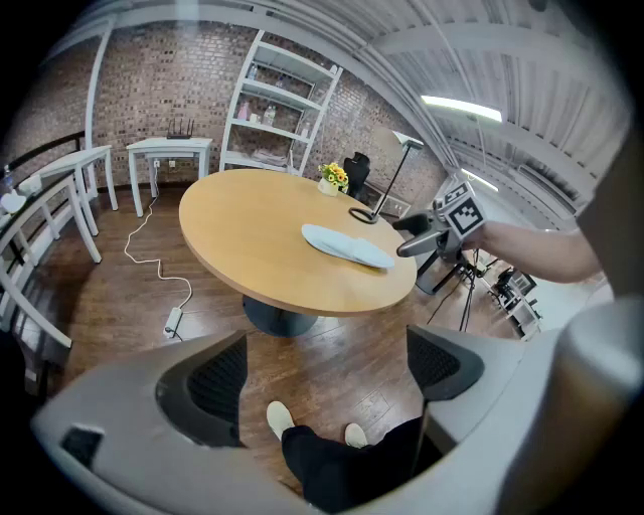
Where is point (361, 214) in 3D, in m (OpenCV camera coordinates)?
(0.204, -0.228, 0.802)

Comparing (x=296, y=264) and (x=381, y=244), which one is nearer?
(x=296, y=264)

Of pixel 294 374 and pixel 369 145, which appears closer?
pixel 294 374

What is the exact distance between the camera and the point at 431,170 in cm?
412.3

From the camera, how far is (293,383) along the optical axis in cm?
69.7

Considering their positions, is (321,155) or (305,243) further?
(321,155)

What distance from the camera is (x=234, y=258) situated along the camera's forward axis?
284 mm

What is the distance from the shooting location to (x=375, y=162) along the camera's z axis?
3.03 m

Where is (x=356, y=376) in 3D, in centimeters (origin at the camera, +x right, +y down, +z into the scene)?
(21.3, 79.7, 83.9)

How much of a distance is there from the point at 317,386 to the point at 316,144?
306.5 centimetres

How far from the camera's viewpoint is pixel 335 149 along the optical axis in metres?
2.45

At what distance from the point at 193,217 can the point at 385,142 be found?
3.82m

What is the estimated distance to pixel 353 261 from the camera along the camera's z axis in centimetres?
43.1

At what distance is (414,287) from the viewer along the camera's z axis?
197.9 centimetres

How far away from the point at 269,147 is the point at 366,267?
2.46m

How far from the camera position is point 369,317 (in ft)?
4.21

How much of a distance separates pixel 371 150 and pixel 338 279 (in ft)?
11.40
